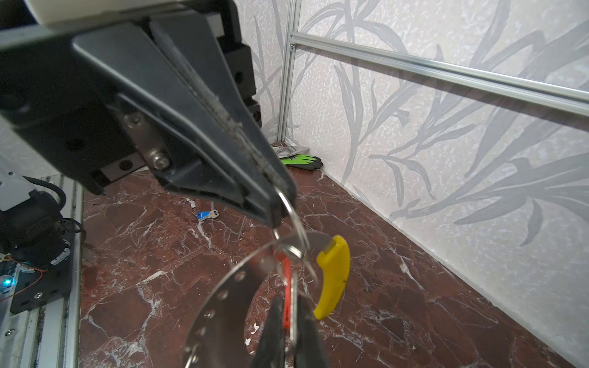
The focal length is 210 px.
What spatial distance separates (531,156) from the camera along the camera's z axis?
397 millimetres

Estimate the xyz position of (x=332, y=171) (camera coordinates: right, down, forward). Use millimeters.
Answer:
(180, -51, 812)

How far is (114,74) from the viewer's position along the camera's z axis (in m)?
0.062

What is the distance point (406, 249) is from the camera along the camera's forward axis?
55.4 centimetres

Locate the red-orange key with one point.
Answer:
(287, 274)

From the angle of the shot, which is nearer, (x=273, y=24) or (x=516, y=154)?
(x=516, y=154)

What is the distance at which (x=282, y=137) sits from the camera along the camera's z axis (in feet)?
3.290

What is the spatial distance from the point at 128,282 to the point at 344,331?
0.420 meters

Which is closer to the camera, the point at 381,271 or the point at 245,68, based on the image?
the point at 245,68

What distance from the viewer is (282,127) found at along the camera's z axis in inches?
38.56

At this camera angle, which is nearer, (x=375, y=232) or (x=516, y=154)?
(x=516, y=154)

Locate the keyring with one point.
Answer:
[297, 222]

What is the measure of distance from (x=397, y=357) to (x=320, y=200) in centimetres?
39.8

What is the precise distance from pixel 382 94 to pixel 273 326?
25.81 inches

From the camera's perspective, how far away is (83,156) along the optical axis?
8.9 cm

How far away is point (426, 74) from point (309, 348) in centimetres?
57.9

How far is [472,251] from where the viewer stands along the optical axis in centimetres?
50.7

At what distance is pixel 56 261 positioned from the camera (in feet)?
1.303

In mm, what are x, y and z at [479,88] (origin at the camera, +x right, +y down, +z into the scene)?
(375, -177, 402)
